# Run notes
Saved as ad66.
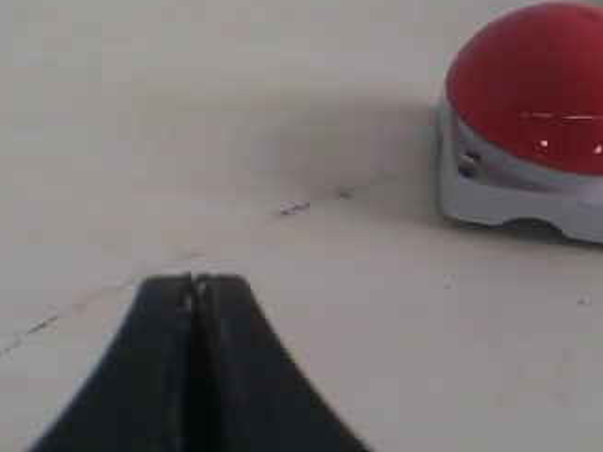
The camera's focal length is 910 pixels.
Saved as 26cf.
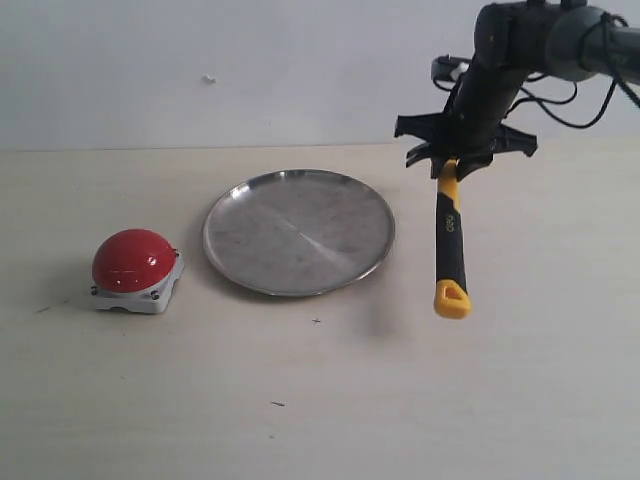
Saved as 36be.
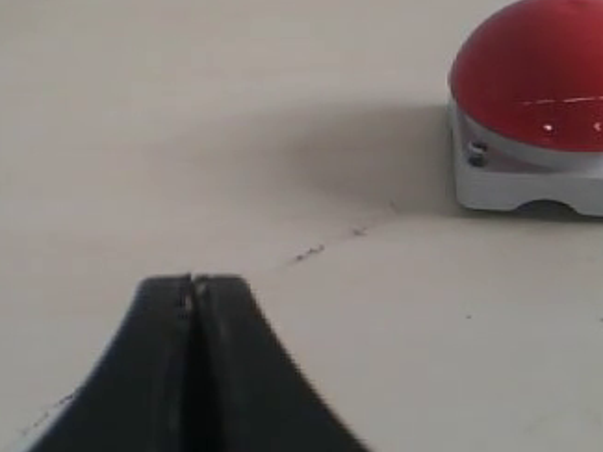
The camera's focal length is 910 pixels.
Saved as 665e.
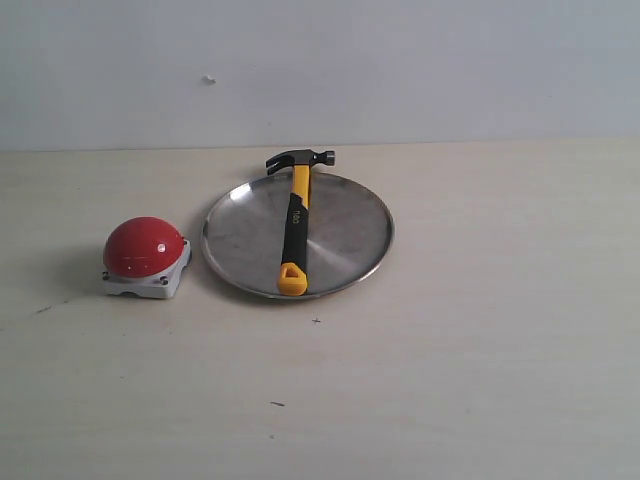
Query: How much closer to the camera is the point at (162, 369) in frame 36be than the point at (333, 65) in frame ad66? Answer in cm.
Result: 37
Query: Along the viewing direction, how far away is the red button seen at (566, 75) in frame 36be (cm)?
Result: 35
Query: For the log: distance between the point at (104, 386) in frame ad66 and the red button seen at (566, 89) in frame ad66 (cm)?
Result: 30
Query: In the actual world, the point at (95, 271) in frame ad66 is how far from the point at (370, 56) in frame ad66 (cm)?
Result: 20
